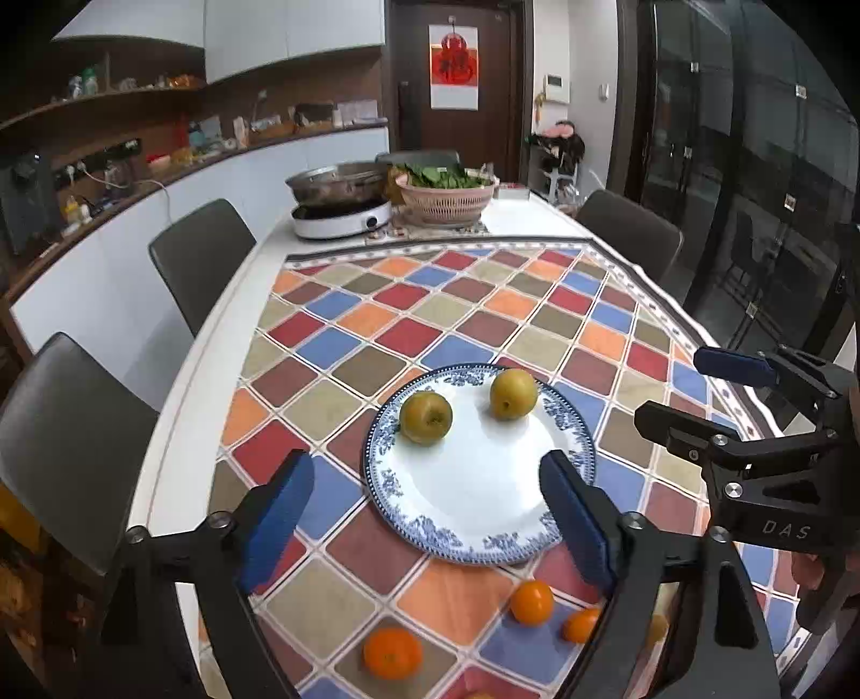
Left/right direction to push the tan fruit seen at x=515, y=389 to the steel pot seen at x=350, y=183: left.
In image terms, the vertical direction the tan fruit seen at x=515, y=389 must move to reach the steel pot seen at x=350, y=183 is up.
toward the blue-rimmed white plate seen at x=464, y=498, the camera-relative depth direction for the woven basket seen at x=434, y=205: closer
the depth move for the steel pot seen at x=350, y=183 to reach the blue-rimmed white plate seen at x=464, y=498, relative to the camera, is closer
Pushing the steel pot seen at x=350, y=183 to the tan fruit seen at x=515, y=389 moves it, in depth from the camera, closer
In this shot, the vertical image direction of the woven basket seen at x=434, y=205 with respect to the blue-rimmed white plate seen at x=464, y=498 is up.
